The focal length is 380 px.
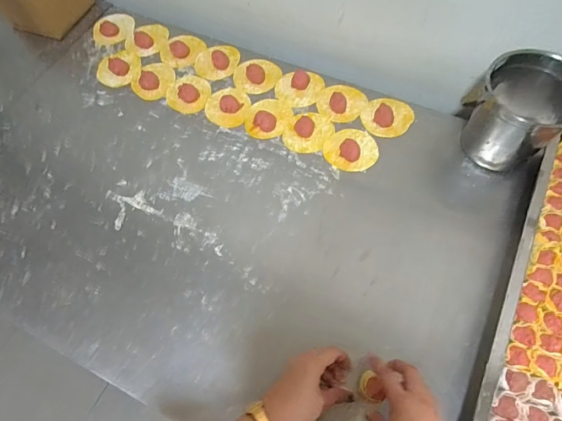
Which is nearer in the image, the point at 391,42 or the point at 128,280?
the point at 128,280

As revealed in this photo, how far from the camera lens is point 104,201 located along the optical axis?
600mm

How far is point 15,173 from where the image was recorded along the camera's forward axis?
625mm

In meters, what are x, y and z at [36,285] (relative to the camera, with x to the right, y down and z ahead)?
(-0.355, 0.109, 0.546)

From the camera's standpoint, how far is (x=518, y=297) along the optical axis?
0.47 meters

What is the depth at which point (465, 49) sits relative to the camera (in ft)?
1.96

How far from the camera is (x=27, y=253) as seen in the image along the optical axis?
568 millimetres

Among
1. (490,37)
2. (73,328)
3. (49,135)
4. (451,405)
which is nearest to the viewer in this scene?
(451,405)

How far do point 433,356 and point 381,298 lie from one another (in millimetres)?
95

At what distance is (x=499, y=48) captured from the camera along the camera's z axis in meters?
0.58

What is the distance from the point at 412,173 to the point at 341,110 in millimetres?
166

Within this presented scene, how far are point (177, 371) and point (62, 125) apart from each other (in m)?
0.47

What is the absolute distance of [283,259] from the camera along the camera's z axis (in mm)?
549

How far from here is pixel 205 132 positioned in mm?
655

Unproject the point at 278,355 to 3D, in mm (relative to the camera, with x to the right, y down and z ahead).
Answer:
(-3, 191, 497)

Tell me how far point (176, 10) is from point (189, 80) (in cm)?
24.0

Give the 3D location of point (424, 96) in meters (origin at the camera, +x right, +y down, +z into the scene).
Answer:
(0.255, -0.202, 0.670)

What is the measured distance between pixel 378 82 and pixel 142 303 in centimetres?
54.6

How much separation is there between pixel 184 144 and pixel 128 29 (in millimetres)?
301

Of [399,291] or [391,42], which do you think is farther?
[391,42]

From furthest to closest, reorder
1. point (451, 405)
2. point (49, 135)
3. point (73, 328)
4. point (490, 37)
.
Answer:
point (49, 135), point (490, 37), point (73, 328), point (451, 405)

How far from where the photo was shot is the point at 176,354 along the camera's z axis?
19.68 inches

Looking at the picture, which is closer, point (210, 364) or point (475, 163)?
point (210, 364)
